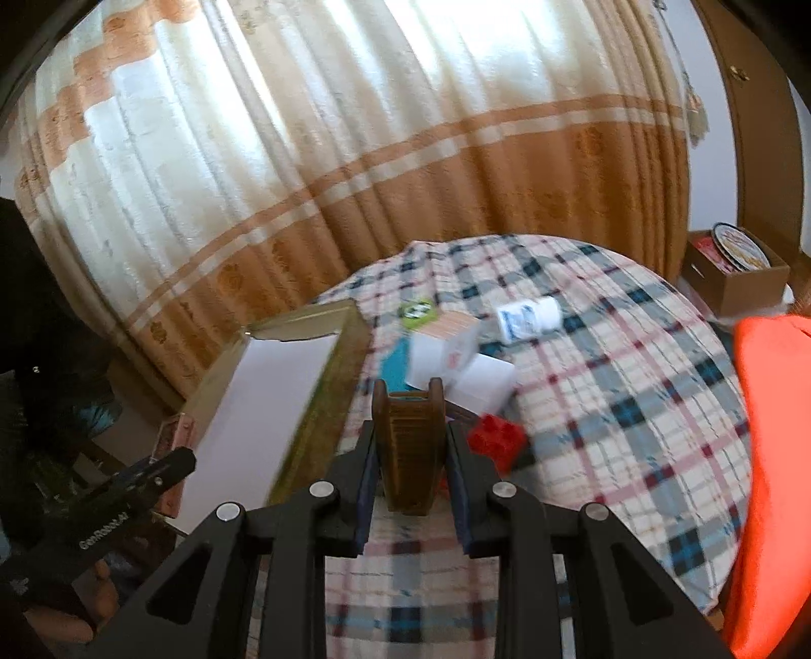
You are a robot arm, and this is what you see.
Input: To pick up the white pill bottle, how wide is it across?
Output: 1.3 in wide.
Input: Between the checked tablecloth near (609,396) and the box, which is further from where the shot was taken?
Output: It's the box.
Input: what is distance of the white pill bottle to the camera
Output: I'd estimate 9.7 in.
Input: Of the brown wooden brush and the red brick, which has the smaller depth?
Output: The nearer one is the brown wooden brush.
